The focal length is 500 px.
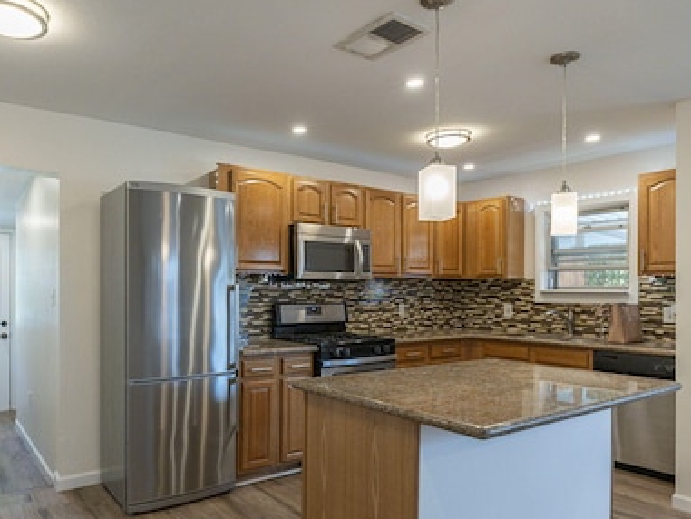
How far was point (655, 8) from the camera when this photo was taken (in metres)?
2.36

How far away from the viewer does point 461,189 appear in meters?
6.00

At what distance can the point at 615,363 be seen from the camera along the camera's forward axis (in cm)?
398

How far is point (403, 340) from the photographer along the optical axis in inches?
172

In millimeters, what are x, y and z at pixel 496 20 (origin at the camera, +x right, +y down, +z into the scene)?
(620, -1013, 2357)

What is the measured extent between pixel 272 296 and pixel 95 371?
61.5 inches

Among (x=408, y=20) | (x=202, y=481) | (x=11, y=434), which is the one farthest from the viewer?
(x=11, y=434)

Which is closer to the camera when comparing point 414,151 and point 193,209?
point 193,209

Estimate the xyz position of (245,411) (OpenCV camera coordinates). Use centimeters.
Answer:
(-71, 106, 337)

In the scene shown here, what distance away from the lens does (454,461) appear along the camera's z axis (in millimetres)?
1815

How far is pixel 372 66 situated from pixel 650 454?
336 cm

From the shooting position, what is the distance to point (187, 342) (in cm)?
307

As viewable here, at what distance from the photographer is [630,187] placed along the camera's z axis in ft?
15.3

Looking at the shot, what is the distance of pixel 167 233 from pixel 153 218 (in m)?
0.12

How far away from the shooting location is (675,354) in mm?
3621

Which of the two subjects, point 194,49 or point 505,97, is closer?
point 194,49

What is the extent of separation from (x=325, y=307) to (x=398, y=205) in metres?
1.18

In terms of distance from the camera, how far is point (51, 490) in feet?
10.0

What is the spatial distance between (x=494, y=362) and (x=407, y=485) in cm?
145

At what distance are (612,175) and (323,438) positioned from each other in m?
3.88

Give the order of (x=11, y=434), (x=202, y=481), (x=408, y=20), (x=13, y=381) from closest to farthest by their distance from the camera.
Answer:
(x=408, y=20) → (x=202, y=481) → (x=11, y=434) → (x=13, y=381)

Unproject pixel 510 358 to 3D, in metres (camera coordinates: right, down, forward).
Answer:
(1.45, 0.91, 4.74)

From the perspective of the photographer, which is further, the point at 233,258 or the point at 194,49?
the point at 233,258
